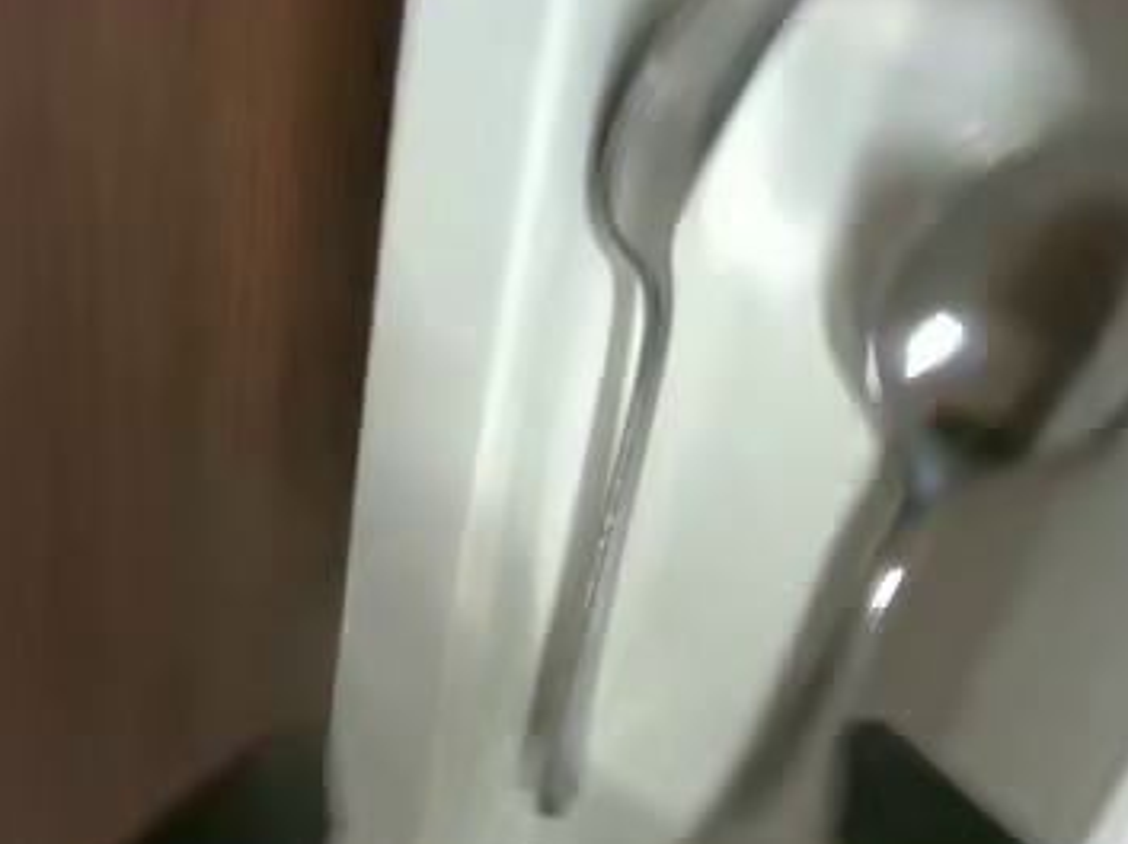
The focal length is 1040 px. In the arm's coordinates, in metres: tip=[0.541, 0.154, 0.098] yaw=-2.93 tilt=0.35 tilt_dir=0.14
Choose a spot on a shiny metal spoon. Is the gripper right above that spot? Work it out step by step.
Shiny metal spoon: at (1030, 314)
Where the gripper would land: (767, 373)
Error right in the image: about 0.041 m
Error up in the image: about 0.016 m
Image right, in the arm's axes = (cos(yaw), sin(yaw)) = (cos(-2.93), sin(-2.93)) = (-0.978, -0.210)
Image up, in the arm's axes = (-sin(yaw), cos(yaw)) = (0.210, -0.978)
Move = error right * image right + error up * image up = 0.041 * (-0.978, -0.210) + 0.016 * (0.210, -0.978) = (-0.037, -0.024) m
New position = tip + move = (0.541, 0.154) + (-0.037, -0.024) = (0.504, 0.130) m
Length of the move = sqrt((-0.037)^2 + (-0.024)^2) = 0.044 m
Lined up (within 0.02 m)? 0.044 >= 0.02, so no
